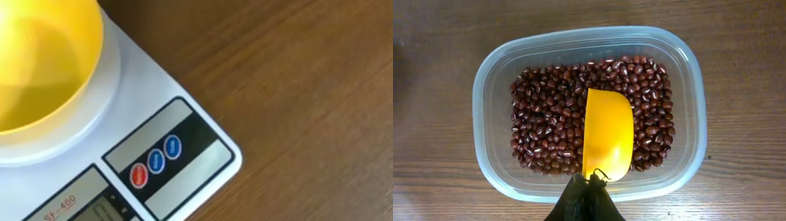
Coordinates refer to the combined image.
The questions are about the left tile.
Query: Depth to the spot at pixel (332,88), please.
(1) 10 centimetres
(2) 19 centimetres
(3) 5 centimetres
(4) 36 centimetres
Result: 4
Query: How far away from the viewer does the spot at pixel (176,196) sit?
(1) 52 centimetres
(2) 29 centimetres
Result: 2
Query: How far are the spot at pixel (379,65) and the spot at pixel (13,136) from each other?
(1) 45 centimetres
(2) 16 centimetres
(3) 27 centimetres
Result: 3
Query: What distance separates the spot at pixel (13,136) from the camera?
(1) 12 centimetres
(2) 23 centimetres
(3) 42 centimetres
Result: 2
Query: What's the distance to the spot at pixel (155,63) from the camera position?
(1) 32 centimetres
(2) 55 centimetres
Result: 1
